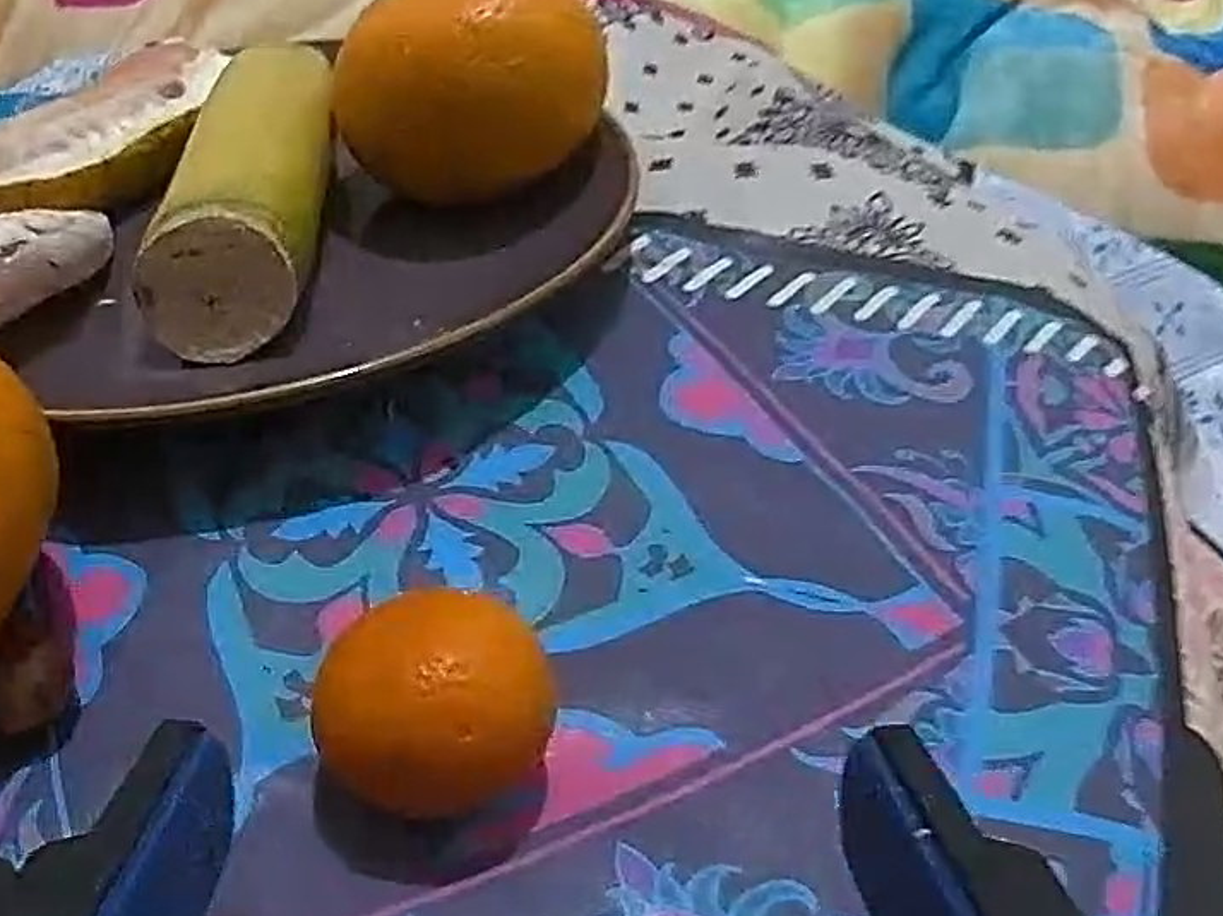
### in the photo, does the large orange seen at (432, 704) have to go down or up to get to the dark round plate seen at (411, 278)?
up

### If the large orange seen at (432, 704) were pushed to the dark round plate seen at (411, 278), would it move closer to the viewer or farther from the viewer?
farther

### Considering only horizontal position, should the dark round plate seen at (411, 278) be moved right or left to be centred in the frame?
right

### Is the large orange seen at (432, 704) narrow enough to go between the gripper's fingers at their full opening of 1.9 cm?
nope

